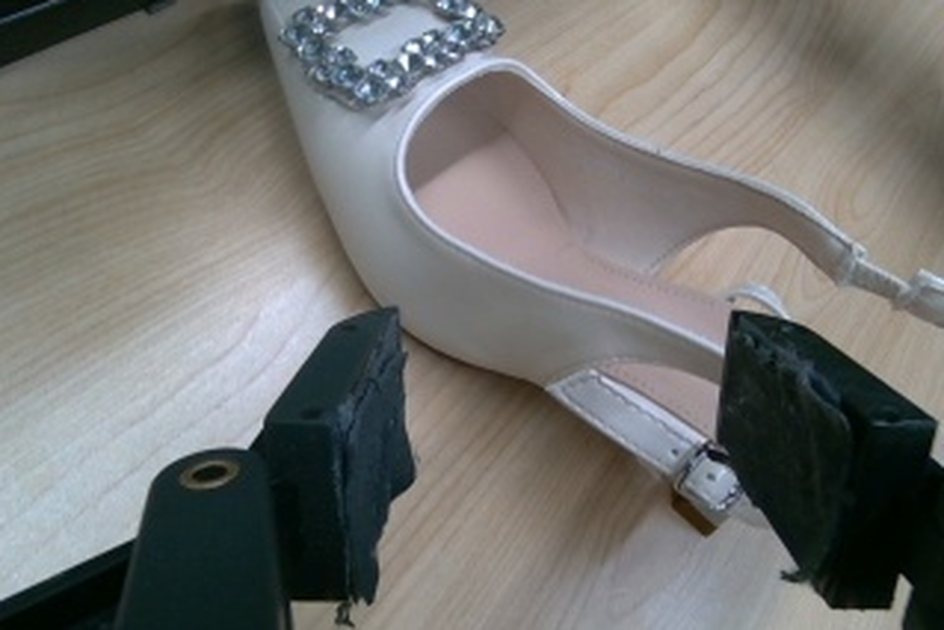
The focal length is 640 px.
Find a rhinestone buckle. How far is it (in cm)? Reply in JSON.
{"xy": [362, 84], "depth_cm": 16.4}
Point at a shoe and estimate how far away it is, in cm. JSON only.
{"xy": [516, 214], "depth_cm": 21.0}
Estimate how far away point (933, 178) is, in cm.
34.1
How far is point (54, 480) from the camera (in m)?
0.14
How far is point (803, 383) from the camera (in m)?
0.08
